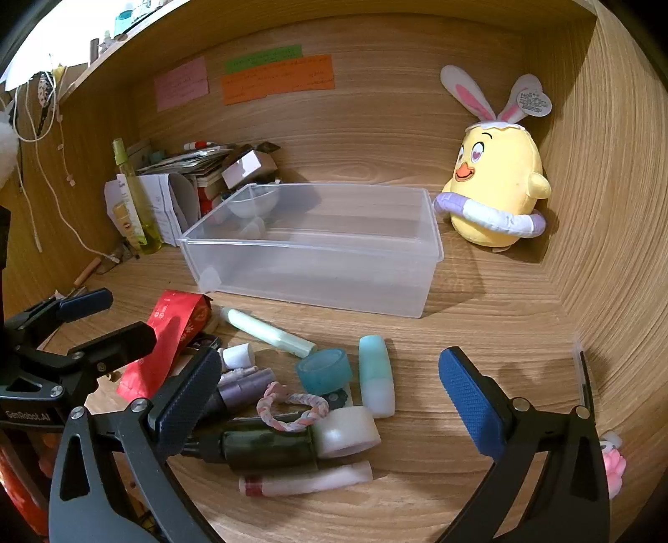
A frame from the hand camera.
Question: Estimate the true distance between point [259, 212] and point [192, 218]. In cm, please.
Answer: 12.4

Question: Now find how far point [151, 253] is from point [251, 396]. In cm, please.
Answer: 37.0

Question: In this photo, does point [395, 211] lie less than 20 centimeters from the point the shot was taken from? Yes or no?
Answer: No

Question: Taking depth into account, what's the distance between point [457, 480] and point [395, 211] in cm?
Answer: 31.0

